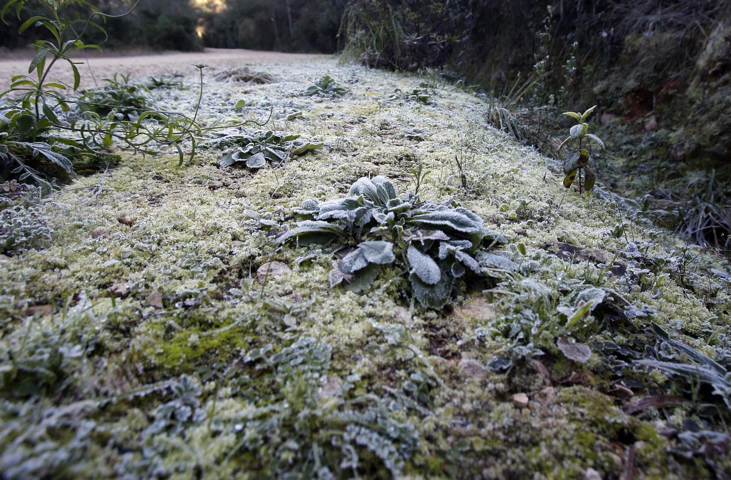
How long is the leafy rosette of leaves @ (397,239) physically in centimetres? Answer in JSON.
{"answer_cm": 19.0}

Estimate depth: the dead leaf @ (652,403). Use centimetres. Answer in JSON.
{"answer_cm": 28.1}

